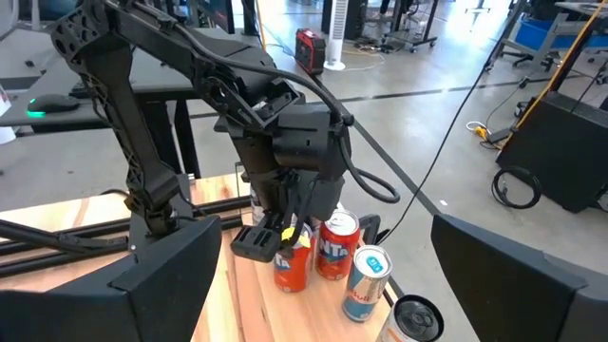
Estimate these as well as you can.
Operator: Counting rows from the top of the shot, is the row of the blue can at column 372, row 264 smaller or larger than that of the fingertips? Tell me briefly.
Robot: The row number is larger for the blue can at column 372, row 264.
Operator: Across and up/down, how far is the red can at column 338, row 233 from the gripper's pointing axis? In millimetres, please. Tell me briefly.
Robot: Go 45 millimetres right and 196 millimetres down.
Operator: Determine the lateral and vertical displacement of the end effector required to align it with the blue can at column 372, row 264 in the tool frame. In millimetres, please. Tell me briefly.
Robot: Go 86 millimetres right and 208 millimetres down.
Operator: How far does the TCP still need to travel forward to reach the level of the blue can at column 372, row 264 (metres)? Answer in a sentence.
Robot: The remaining forward travel before the fingers are even with the blue can at column 372, row 264 is 0.250 metres.
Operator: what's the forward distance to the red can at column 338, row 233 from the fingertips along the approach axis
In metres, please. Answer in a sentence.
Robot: Along the tool axis, the red can at column 338, row 233 sits beyond the tool tip by 0.311 metres.
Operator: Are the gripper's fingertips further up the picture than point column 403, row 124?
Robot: No.
